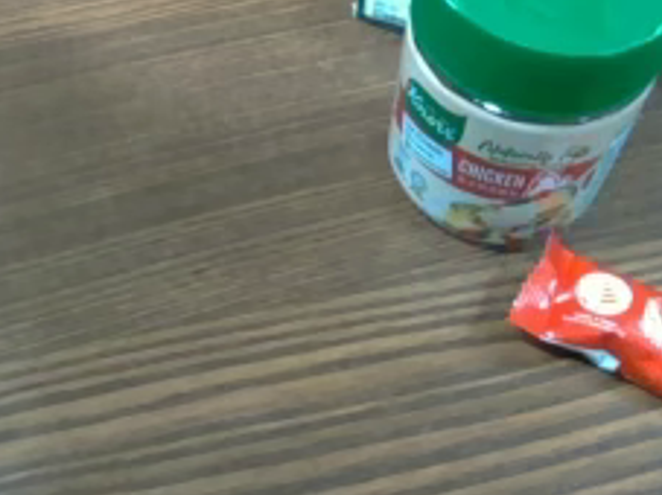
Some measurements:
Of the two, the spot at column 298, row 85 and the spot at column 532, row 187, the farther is the spot at column 298, row 85.
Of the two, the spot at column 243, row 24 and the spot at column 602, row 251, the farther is the spot at column 243, row 24.
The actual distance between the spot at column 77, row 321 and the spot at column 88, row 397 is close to 24 mm.
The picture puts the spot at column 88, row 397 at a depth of 254 mm.
